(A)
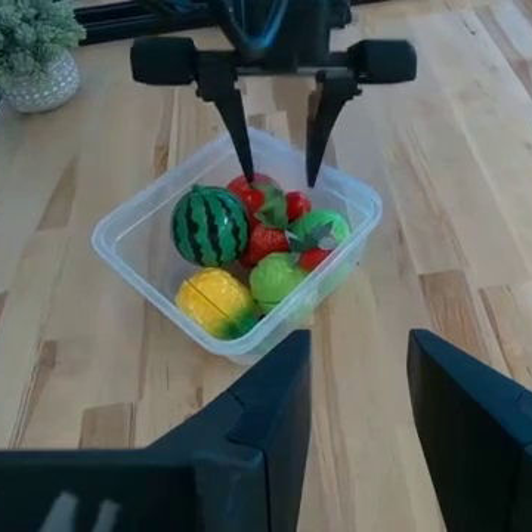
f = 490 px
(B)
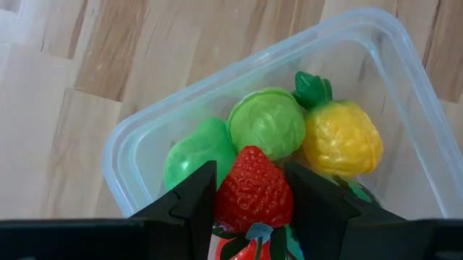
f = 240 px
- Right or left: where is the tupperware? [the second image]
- Right.
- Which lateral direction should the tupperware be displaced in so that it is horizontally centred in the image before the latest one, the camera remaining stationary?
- Left.
